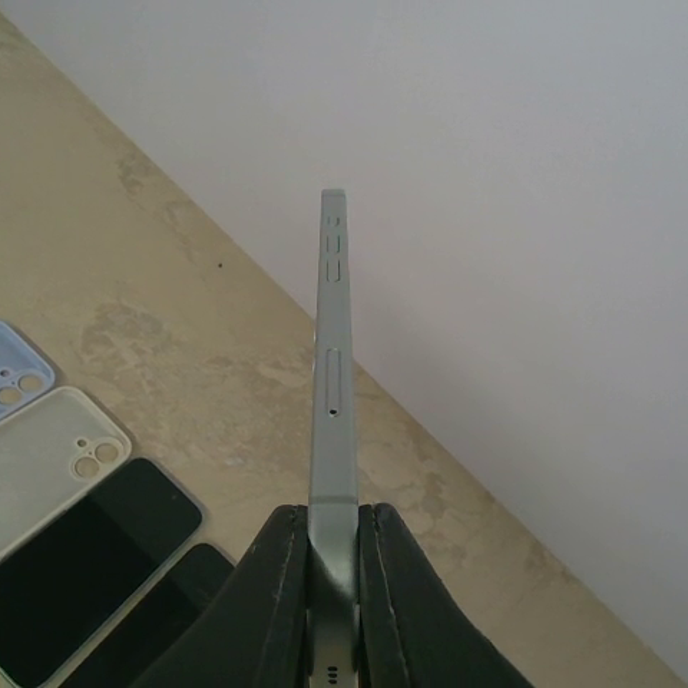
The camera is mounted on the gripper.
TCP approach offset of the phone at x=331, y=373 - 2.7 cm
